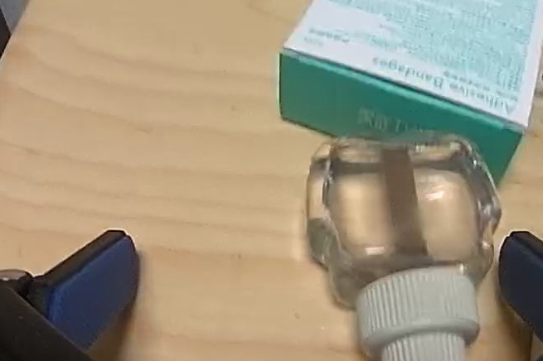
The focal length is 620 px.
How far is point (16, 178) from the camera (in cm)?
17.5
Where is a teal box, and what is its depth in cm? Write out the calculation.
Location: (343, 103)
Endpoints: (279, 83), (514, 153)
Apparent size = √((514 − 279)² + (153 − 83)²) = 245 px
Physical size ≈ 7.1 cm
Depth = focal length × physical size / apparent size = 620 × 7.1 / 245 = 18.0 cm
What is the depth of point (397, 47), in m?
0.176
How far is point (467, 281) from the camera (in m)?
0.137
